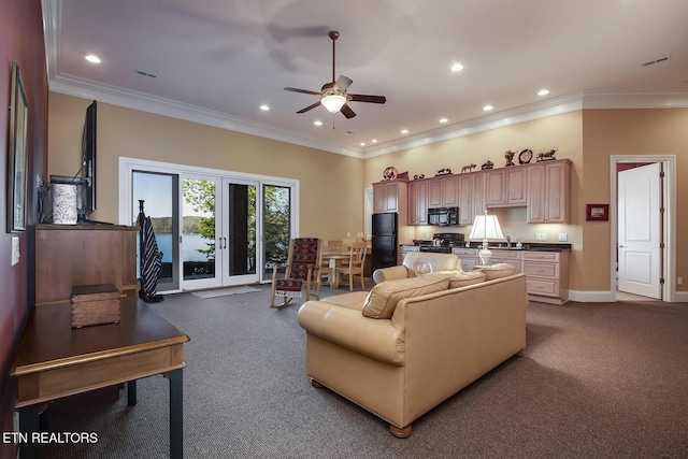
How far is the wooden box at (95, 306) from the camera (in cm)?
150.5
